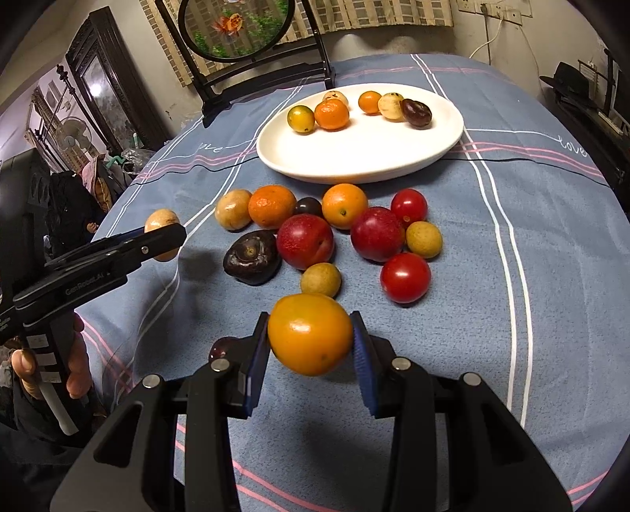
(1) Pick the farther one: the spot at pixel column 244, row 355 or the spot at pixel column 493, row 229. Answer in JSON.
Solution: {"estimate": "spot at pixel column 493, row 229"}
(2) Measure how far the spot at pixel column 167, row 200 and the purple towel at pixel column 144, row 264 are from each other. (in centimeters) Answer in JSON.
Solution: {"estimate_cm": null}
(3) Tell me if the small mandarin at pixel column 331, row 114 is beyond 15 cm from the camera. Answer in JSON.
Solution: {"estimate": true}
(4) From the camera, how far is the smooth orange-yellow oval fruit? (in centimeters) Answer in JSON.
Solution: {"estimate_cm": 9.4}
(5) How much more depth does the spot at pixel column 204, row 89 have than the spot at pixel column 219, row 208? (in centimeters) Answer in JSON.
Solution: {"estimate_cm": 27.3}
